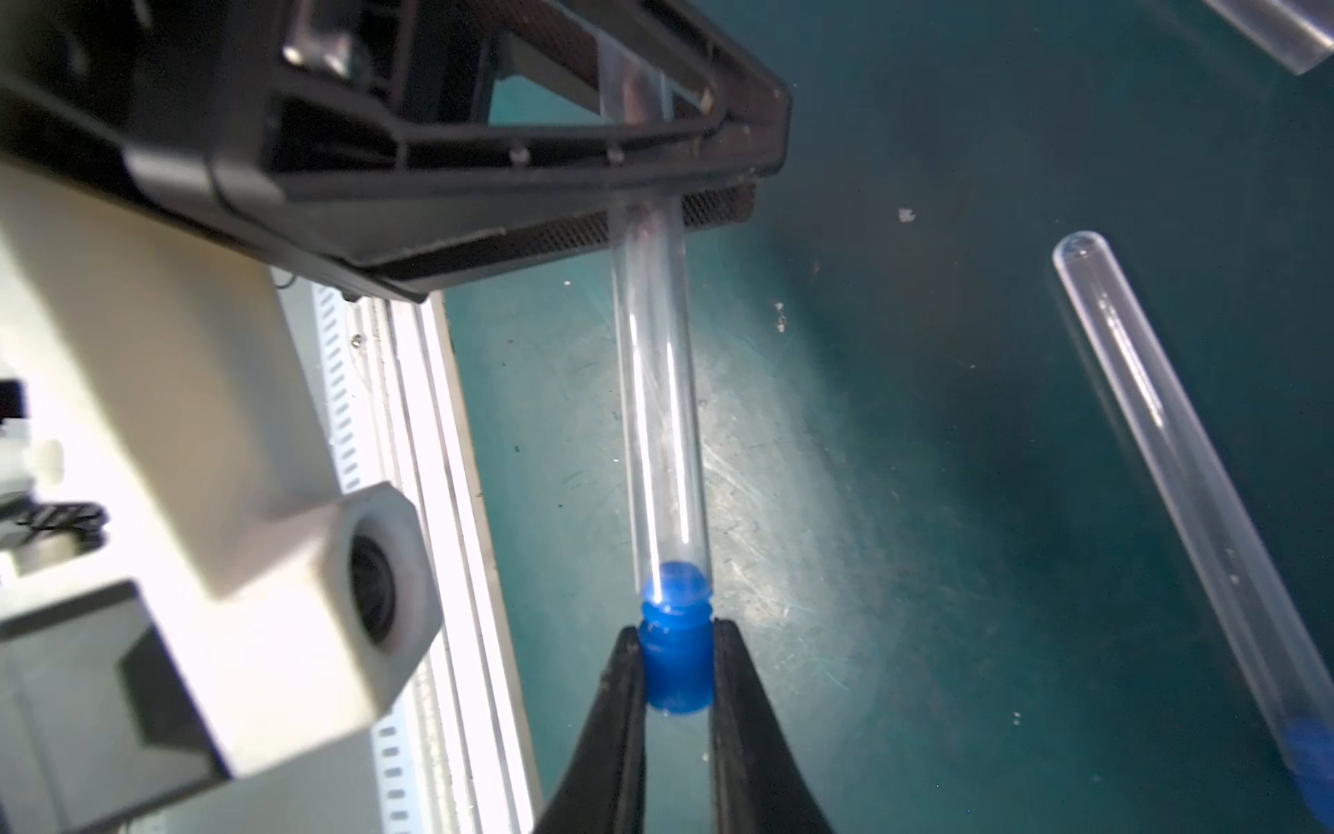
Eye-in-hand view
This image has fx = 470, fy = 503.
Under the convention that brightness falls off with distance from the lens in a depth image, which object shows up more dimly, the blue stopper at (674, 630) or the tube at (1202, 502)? the tube
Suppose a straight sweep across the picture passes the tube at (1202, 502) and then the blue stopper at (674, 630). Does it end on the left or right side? left
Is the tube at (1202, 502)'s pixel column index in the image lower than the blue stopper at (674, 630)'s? no
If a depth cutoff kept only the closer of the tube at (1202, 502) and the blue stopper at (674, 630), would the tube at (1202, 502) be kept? no
